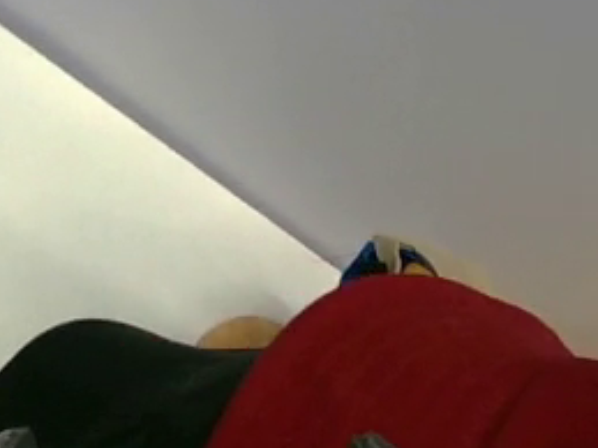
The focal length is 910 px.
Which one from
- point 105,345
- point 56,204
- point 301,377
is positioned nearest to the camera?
point 301,377

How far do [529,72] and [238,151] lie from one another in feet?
0.83

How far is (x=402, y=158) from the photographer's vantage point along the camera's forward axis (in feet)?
2.60

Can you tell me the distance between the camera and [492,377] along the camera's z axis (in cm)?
21.9

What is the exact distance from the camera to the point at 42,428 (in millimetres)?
263

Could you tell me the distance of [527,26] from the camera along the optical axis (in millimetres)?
670

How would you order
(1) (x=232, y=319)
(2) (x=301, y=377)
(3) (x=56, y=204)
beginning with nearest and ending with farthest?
(2) (x=301, y=377)
(3) (x=56, y=204)
(1) (x=232, y=319)

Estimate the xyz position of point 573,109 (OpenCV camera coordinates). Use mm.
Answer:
(207, -84, 724)

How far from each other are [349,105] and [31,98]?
25.3cm

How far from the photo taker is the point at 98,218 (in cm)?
72.3

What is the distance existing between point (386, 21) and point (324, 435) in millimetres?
520

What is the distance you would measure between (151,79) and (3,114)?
12.6 centimetres

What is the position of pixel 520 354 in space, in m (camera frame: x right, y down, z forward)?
(0.056, 0.033, 0.232)

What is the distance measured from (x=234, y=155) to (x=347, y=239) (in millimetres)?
147

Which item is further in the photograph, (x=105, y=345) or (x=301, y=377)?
(x=105, y=345)

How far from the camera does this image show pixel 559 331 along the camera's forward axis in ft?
3.16

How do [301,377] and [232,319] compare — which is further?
[232,319]

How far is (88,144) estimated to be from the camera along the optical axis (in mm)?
742

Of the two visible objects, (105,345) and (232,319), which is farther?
(232,319)

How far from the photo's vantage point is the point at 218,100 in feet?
2.51

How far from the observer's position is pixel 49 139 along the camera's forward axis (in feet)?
2.35

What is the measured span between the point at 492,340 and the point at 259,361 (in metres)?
0.06

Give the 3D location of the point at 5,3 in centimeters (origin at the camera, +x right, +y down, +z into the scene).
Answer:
(-22.8, -17.0, 71.3)
